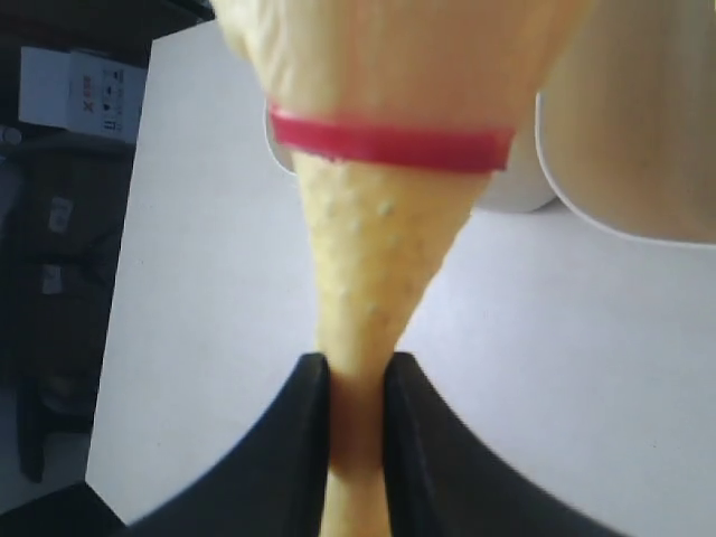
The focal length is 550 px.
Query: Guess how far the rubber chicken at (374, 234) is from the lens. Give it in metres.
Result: 0.095
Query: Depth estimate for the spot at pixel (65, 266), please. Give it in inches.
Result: 69.4
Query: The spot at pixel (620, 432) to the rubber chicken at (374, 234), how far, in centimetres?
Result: 31.2
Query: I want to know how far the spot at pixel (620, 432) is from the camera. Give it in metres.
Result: 0.338
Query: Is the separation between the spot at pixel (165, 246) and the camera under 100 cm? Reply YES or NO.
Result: YES
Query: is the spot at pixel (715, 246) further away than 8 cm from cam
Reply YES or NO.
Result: YES
